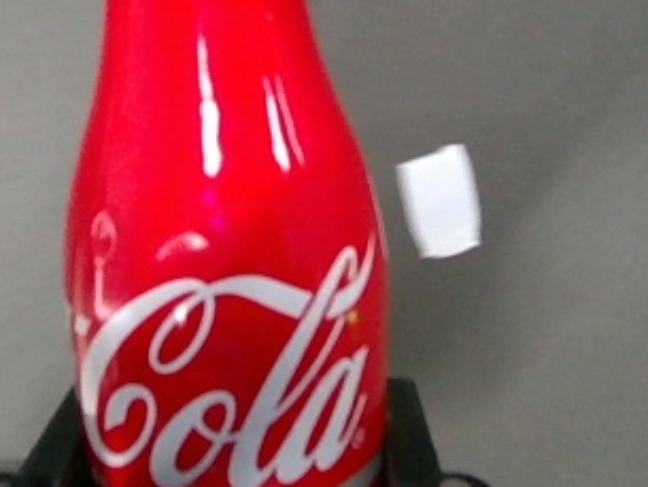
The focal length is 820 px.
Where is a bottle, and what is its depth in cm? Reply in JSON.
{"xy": [222, 241], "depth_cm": 10.3}
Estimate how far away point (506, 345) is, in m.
0.227
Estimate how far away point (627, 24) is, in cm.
20.8
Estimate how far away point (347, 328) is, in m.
0.112
